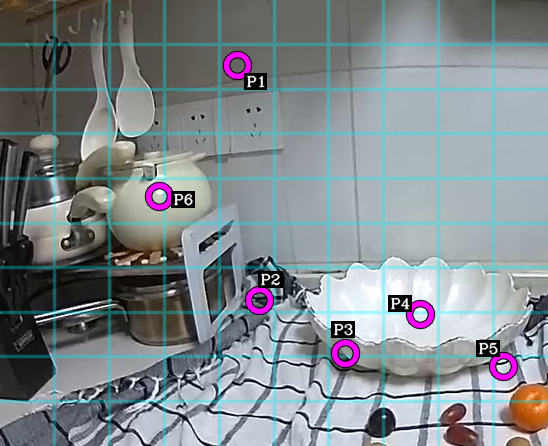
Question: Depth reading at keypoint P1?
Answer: The camera is 784 millimetres from keypoint P1.

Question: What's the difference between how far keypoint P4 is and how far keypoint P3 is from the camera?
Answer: Estimated 140 millimetres.

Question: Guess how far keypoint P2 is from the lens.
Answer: Depth: 770 millimetres.

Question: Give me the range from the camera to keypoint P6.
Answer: 697 millimetres from the camera.

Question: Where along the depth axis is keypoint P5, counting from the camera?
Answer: The camera is 542 millimetres from keypoint P5.

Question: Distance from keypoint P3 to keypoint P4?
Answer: Around 189 millimetres, point to point.

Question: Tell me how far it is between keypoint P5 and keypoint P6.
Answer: It comes to 495 millimetres.

